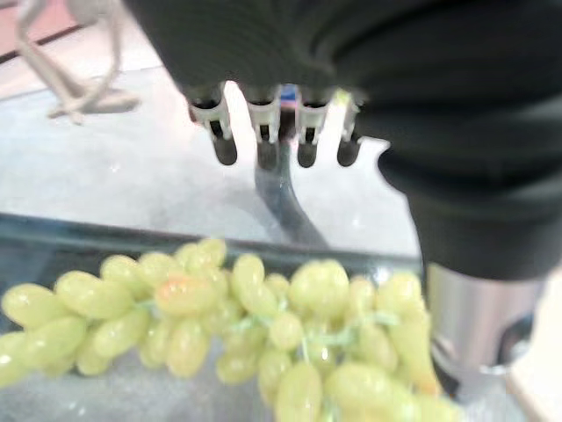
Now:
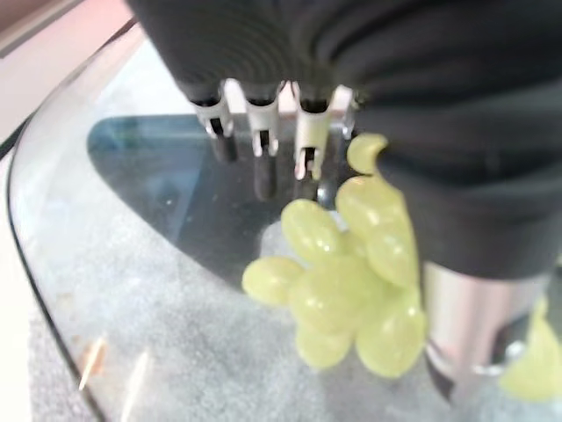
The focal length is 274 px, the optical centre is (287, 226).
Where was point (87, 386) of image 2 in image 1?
out of view
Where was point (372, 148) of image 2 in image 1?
[155, 269]
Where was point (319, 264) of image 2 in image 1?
[92, 357]
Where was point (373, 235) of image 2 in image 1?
[127, 337]
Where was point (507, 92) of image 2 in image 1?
on the gripper
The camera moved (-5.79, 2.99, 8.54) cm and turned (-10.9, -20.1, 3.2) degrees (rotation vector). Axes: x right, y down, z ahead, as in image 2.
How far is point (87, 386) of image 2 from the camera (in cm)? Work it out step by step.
Same point in image 1: out of view, so can't triangulate
Depth by eye ~ 11.1 cm
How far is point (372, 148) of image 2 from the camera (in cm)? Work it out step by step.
Same point in image 1: (155, 269)
Lens distortion: small
With the camera's turn undone = (155, 269) rotated by (10.9, 20.1, -3.2) degrees = (262, 218)
Disparity in x = 262 - 372 = -110 px
Pixels from centre = 262 - 287 = -25 px
Depth = (focal length * move right - pixels from centre * move ahead) / disparity = (274 * (-5.79) - (-25) * 8.54) / (-110) = (-1586.46 - (-213.5)) / (-110) = -1372.96 / (-110) = 12.5 cm
